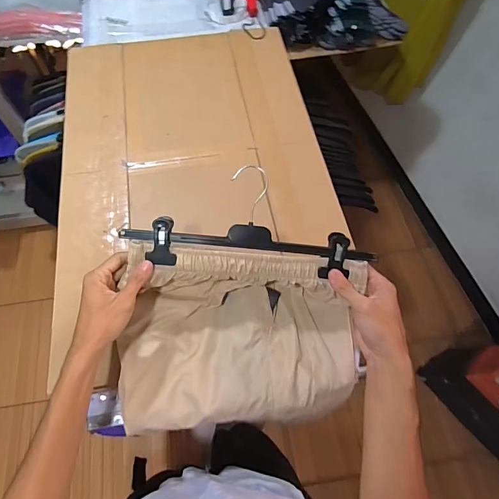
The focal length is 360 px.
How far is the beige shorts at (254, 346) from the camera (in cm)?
49.0
